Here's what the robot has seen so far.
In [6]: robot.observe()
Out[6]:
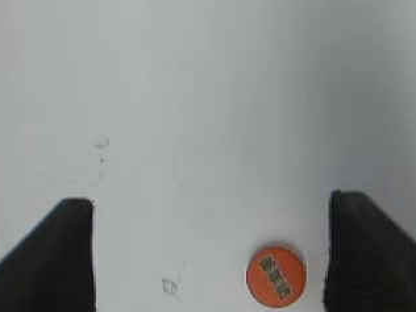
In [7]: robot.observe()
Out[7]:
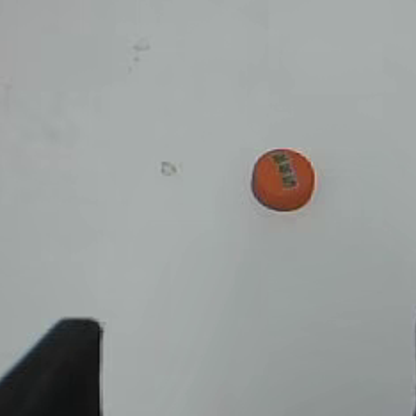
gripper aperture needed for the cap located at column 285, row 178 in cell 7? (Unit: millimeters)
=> 30
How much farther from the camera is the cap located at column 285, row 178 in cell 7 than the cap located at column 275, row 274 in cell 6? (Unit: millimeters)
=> 88
